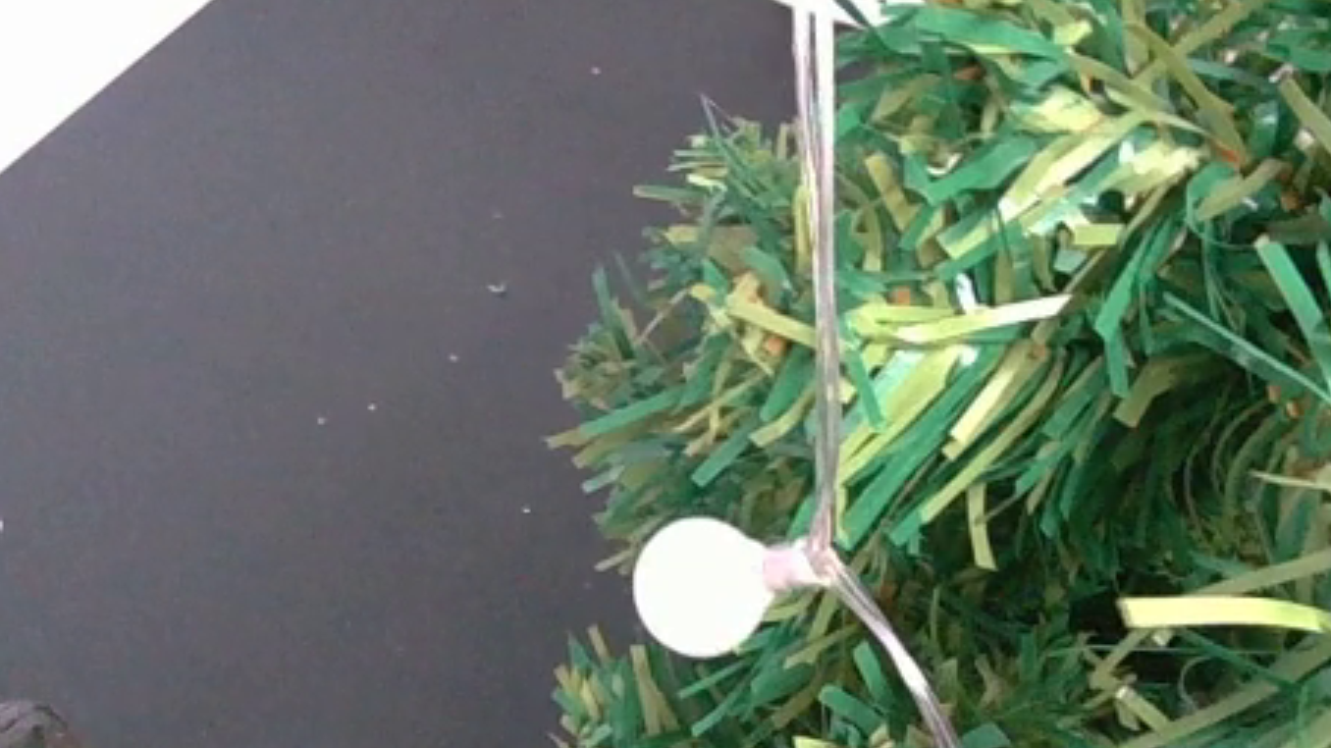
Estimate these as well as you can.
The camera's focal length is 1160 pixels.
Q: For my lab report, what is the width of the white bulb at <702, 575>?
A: 1.4 cm.
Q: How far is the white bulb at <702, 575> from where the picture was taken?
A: 12.2 cm.
